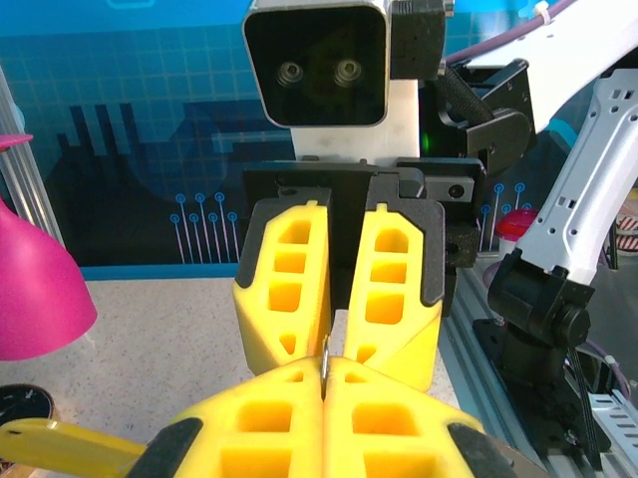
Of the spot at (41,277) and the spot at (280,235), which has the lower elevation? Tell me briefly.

It's the spot at (41,277).

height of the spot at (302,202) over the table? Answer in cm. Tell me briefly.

Its height is 30.0 centimeters.

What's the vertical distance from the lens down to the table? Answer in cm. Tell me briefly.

It's 34.4 centimeters up.

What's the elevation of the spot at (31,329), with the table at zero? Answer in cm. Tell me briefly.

Its height is 16.4 centimeters.

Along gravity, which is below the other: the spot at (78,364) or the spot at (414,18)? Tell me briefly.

The spot at (78,364) is lower.

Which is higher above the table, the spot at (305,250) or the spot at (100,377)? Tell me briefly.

The spot at (305,250) is higher.

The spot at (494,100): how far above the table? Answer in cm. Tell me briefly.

Its height is 32.0 centimeters.

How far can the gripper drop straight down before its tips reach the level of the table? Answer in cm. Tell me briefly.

I'd estimate 27.5 centimeters.

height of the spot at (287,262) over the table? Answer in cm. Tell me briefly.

It's 28.8 centimeters up.

